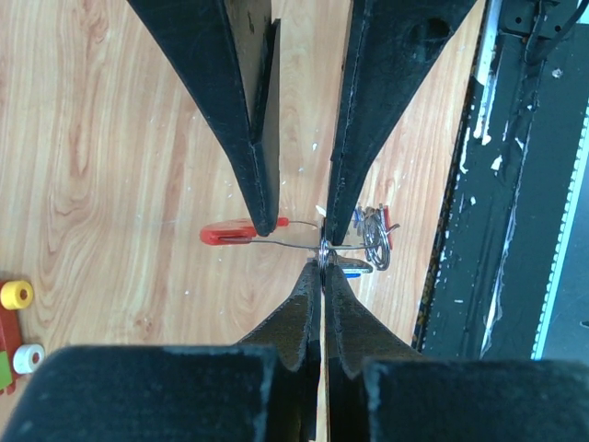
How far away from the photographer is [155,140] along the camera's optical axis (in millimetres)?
400

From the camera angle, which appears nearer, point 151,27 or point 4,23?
point 151,27

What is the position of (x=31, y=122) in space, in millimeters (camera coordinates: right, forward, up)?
(-252, 403, 95)

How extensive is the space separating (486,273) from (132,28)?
42.5 centimetres

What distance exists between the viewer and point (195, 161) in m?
0.400

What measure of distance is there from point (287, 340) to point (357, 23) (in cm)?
6.3

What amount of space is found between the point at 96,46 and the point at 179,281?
0.785ft

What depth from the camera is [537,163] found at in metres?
0.383

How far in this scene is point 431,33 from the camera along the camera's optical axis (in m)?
0.074

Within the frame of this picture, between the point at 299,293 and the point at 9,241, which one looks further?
the point at 9,241

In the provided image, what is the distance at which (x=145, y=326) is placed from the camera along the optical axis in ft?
1.366

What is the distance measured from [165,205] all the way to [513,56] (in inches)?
14.80

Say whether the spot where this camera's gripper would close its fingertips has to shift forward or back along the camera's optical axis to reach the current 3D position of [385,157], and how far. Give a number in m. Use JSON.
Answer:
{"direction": "forward", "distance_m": 0.243}

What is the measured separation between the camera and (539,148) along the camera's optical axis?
0.382 m

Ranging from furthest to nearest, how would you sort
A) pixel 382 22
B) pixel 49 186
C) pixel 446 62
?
pixel 49 186
pixel 446 62
pixel 382 22

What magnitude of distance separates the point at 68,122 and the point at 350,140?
0.388 meters

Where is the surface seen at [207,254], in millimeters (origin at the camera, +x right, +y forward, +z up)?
(-86, 406, -34)

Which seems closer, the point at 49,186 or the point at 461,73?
the point at 461,73

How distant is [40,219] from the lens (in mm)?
411

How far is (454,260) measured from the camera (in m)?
0.399

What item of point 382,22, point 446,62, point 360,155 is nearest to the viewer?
point 382,22

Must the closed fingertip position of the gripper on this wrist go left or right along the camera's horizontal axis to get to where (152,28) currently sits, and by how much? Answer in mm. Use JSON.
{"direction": "left", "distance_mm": 38}

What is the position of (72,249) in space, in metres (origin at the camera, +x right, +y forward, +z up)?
(-0.220, 0.412, -0.028)

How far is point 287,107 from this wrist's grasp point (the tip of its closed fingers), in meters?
0.276

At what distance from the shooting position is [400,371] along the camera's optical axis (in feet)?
0.106

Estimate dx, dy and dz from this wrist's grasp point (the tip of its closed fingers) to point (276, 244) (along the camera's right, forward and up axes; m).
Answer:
(-0.028, 0.254, -0.005)

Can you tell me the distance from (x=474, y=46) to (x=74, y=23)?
0.386m
